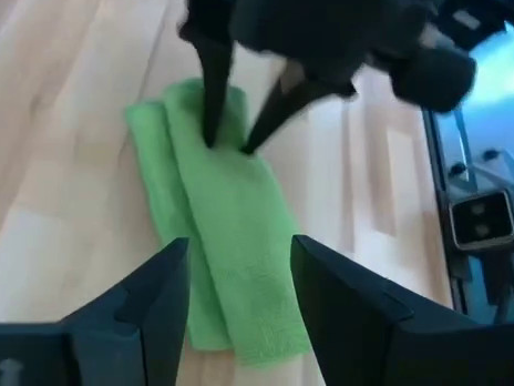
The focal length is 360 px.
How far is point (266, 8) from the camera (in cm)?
11.8
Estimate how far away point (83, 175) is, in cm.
19.8
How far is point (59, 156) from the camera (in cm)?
19.6
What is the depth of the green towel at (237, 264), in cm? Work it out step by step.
True size ≈ 17.5 cm
Edge pixels: (181, 83), (269, 363)
Size in the image = √((269 − 181)² + (363 − 83)²) = 294 px
Distance from the camera = focal length × true size / size in the image = 360 × 17.5 / 294 = 21.4 cm
